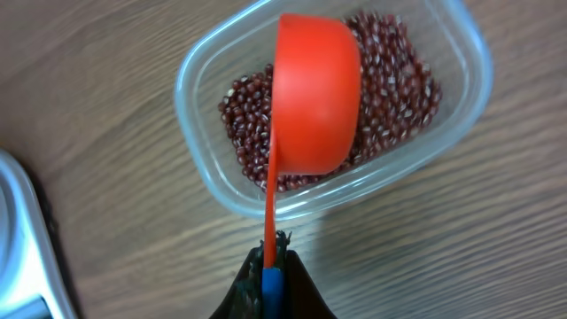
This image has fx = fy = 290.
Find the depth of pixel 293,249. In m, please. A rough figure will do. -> 0.22 meters.
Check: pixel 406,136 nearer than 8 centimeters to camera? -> No.
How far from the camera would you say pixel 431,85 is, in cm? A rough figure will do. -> 17 centimeters.
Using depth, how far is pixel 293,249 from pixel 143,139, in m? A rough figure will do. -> 0.16 meters.
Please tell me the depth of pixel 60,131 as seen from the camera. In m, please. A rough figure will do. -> 0.27 meters.
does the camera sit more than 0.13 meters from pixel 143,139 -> Yes.
